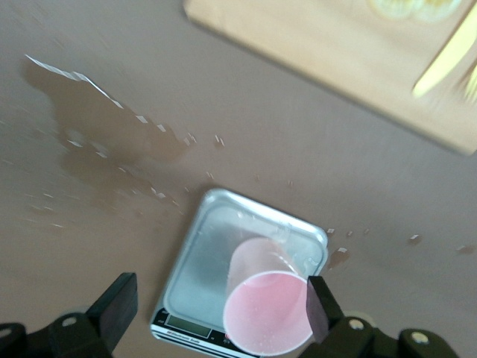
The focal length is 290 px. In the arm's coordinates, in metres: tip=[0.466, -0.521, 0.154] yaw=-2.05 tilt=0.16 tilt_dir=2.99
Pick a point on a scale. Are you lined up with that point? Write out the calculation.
Scale: at (229, 218)
Going straight down, the gripper lands at: (223, 216)
Gap right in the picture ≈ 0.006 m
Gap up in the picture ≈ -0.003 m
Picture right, in the arm's axes = (cos(yaw), sin(yaw)) = (cos(-2.05), sin(-2.05)) = (-0.461, -0.887)
Picture up, in the arm's axes = (-sin(yaw), cos(yaw)) = (0.887, -0.461)
Move = gap right × picture right + gap up × picture up = 0.006 × (-0.461, -0.887) + (-0.003) × (0.887, -0.461) = (-0.005, -0.004) m
Target = tip + move = (0.466, -0.521) + (-0.005, -0.004) = (0.461, -0.525) m
Distance to move = √((-0.005)² + (-0.004)²) = 0.006 m
Lined up (within 0.02 m)? 0.006 < 0.02, so yes
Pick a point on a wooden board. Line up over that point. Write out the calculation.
Wooden board: at (371, 57)
Going straight down, the gripper lands at: (223, 216)
Gap right in the picture ≈ 0.149 m
Gap up in the picture ≈ 0.147 m
Picture right, in the arm's axes = (cos(yaw), sin(yaw)) = (cos(-2.05), sin(-2.05)) = (-0.461, -0.887)
Picture up, in the arm's axes = (-sin(yaw), cos(yaw)) = (0.887, -0.461)
Move = gap right × picture right + gap up × picture up = 0.149 × (-0.461, -0.887) + 0.147 × (0.887, -0.461) = (0.062, -0.200) m
Target = tip + move = (0.466, -0.521) + (0.062, -0.200) = (0.528, -0.721) m
Distance to move = √(0.062² + (-0.200)²) = 0.209 m
Already lined up (within 0.02 m)? 0.209 ≥ 0.02, so no
